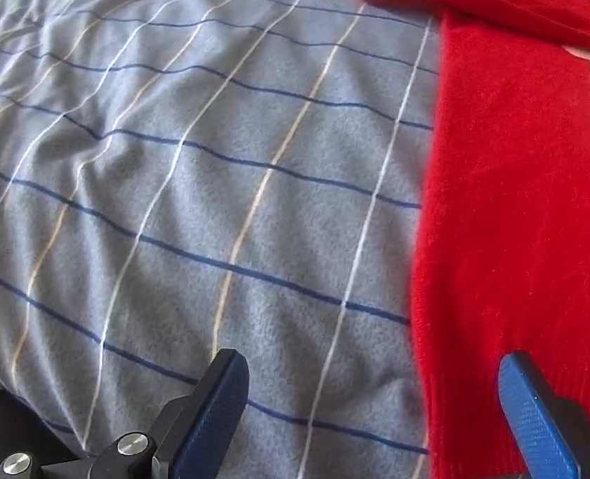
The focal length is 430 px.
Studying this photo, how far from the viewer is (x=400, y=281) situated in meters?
0.171

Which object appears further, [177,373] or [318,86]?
[318,86]

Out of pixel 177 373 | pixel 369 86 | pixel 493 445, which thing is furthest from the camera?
pixel 369 86

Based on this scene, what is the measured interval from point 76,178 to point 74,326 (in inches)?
2.89

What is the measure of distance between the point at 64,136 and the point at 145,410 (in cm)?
15.0

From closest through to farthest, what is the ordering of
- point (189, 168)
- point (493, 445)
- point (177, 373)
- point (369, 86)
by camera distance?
1. point (493, 445)
2. point (177, 373)
3. point (189, 168)
4. point (369, 86)

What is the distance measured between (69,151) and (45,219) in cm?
4.1

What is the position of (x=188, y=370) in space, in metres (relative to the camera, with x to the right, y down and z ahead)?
(-0.045, 0.053, 0.171)

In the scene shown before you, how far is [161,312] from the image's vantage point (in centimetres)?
17.5

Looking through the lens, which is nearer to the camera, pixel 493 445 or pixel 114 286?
pixel 493 445

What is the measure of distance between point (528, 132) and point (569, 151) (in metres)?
0.025

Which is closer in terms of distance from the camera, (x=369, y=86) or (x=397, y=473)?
(x=397, y=473)

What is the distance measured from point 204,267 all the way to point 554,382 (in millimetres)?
152

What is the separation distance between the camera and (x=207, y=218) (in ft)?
0.617

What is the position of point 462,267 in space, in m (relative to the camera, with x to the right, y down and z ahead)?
(0.067, 0.012, 0.165)

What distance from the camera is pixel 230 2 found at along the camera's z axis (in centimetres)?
28.0

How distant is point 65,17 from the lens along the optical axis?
0.941 feet

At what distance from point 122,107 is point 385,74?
152 millimetres

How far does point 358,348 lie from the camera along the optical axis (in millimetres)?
166

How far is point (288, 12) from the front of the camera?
271 millimetres

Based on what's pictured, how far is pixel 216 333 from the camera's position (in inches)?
6.82

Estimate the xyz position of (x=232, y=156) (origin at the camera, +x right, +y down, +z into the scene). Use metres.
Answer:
(-0.030, -0.039, 0.203)

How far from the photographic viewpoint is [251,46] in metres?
0.247
